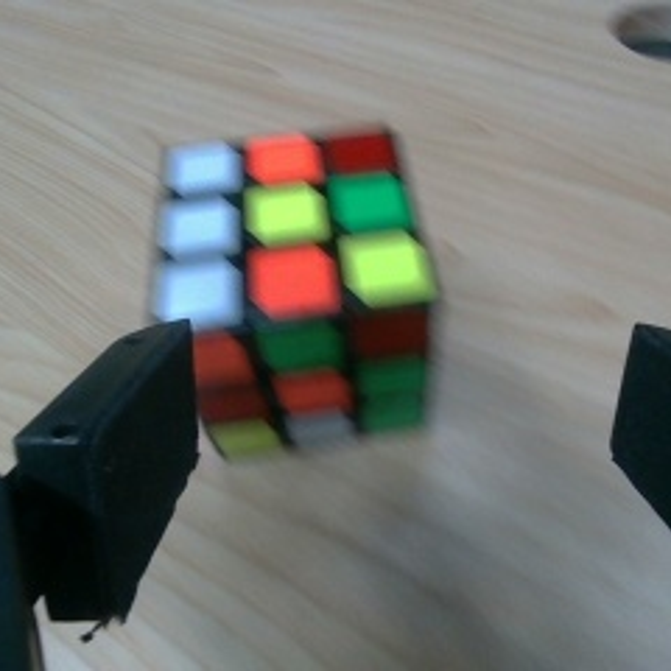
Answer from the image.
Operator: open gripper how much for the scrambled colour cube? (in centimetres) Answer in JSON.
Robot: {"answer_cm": 5.5}
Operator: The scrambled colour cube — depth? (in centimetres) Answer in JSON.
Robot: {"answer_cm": 11.7}
